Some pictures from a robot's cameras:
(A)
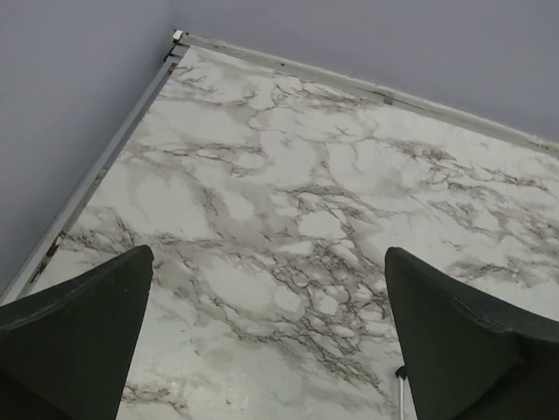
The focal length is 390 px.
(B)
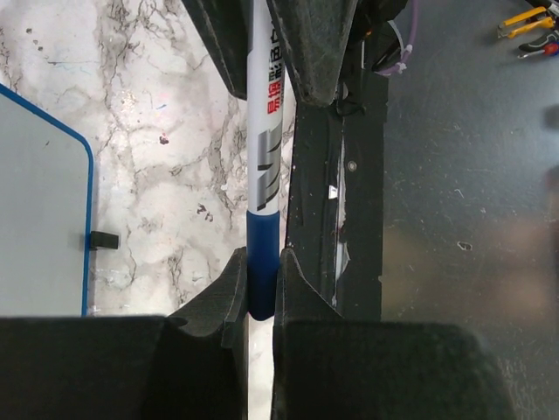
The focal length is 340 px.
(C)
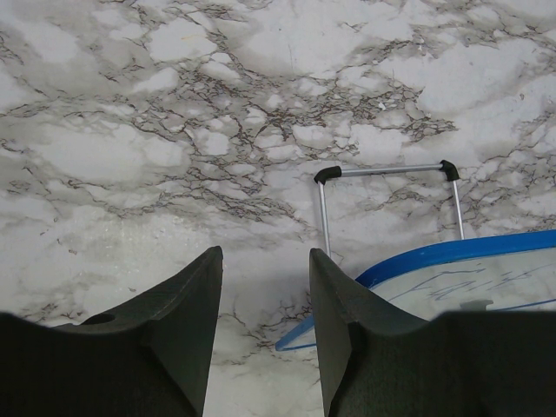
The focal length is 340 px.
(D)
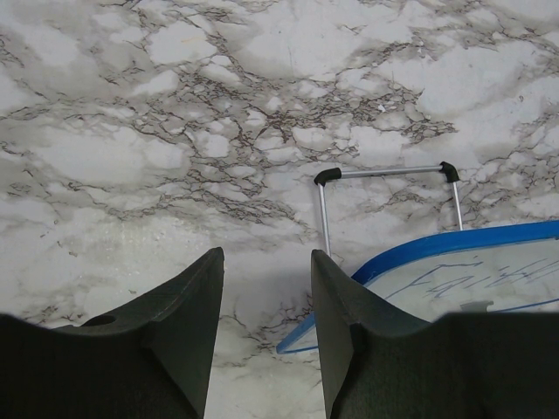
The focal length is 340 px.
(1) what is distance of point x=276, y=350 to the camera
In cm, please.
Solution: 28.4
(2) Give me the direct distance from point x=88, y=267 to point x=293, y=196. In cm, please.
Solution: 17.7
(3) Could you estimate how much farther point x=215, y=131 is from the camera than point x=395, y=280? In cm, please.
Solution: 17.9
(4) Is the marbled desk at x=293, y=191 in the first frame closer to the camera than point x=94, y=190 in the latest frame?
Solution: no
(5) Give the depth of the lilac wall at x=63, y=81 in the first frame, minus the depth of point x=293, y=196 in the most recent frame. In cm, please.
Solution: 10.2
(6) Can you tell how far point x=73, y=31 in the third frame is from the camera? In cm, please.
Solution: 28.0
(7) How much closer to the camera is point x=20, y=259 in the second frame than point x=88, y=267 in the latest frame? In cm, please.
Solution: 4.6
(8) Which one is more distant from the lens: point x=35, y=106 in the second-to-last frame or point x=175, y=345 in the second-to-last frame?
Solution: point x=35, y=106 in the second-to-last frame
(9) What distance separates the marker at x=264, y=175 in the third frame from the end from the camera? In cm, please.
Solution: 10.1
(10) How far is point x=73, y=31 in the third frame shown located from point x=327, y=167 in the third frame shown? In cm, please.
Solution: 24.5
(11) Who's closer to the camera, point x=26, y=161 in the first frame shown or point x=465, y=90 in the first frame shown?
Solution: point x=26, y=161 in the first frame shown
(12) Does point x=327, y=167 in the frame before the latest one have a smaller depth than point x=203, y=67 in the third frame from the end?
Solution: yes
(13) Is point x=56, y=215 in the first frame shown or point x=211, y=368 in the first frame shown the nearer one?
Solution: point x=211, y=368 in the first frame shown
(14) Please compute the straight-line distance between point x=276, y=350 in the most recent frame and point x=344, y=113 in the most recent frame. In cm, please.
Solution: 22.7
